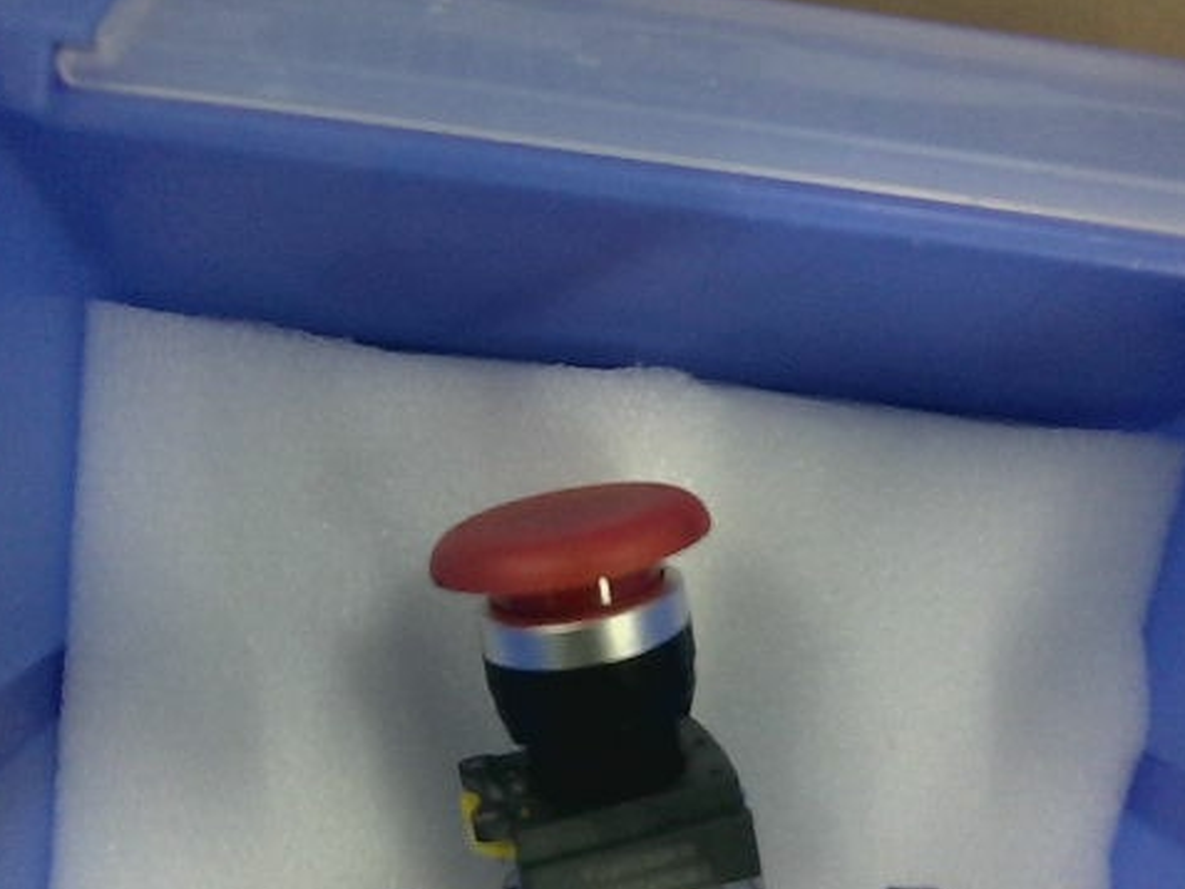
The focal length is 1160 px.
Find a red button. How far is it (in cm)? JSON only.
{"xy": [557, 550], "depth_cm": 14.9}
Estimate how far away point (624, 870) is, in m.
0.153
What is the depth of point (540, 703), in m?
0.154
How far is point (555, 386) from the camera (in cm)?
17.8
